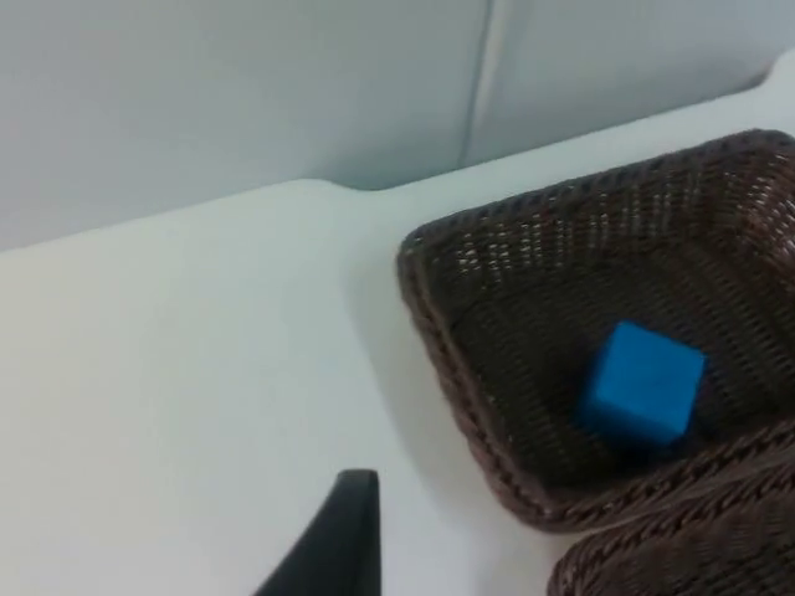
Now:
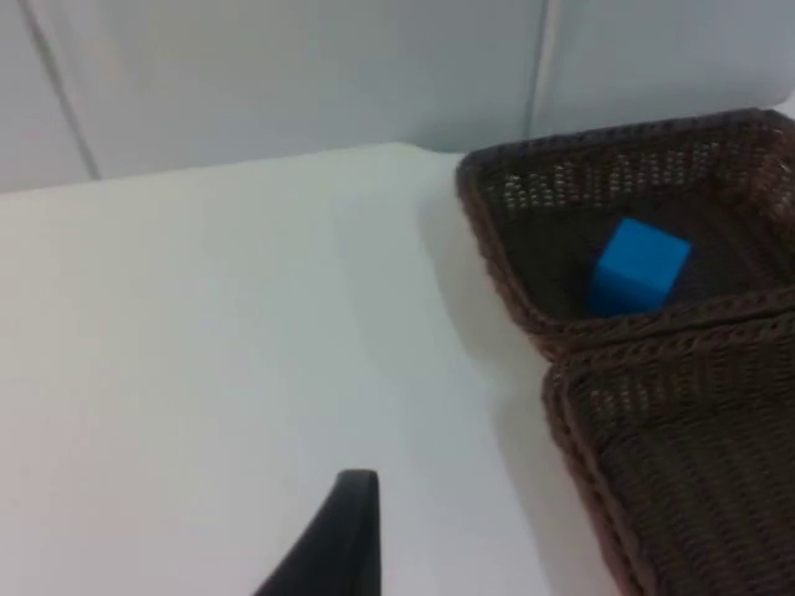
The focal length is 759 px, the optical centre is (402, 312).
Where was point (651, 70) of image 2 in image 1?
[616, 60]
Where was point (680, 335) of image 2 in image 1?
[707, 499]
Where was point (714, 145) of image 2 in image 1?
[709, 182]
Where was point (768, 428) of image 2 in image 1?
out of view
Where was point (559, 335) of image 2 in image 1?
[561, 524]
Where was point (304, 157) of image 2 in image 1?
[187, 211]
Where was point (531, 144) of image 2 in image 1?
[490, 212]
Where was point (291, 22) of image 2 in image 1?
[145, 62]
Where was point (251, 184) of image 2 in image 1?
[119, 262]
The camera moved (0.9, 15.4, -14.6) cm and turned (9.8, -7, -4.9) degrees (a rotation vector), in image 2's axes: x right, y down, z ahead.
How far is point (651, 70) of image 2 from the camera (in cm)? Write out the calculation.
Same point in image 1: (616, 60)
Lens distortion: small
Corrected for the turn = (616, 60) rotated by (-9.8, 7, 4.9) degrees = (725, 213)
Shift in y = 213 - 70 = 143 px
Pixels from centre = 213 - 312 = -99 px
Depth = (focal length * move down - pixels from centre * move ahead) / shift = (759 * 15.4 - (-99) * (-14.6)) / 143 = (11688.6 - 1445.4) / 143 = 10243.2 / 143 = 71.6 cm
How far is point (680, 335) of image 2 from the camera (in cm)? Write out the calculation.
Same point in image 1: (707, 499)
Lens distortion: small
Corrected for the turn = (707, 499) rotated by (-9.8, 7, 4.9) degrees = (820, 695)
Shift in y = 695 - 335 = 360 px
Pixels from centre = 695 - 312 = 383 px
Depth = (focal length * move down - pixels from centre * move ahead) / shift = (759 * 15.4 - 383 * (-14.6)) / 360 = (11688.6 - (-5591.8)) / 360 = 17280.4 / 360 = 48.0 cm
